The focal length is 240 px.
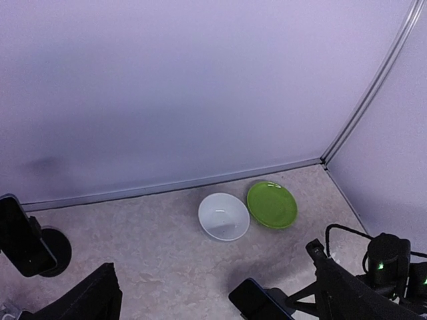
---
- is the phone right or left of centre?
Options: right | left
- left
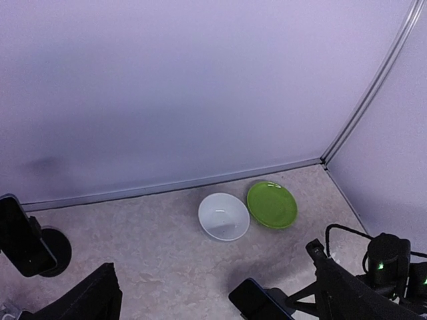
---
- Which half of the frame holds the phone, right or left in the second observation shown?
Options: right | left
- left
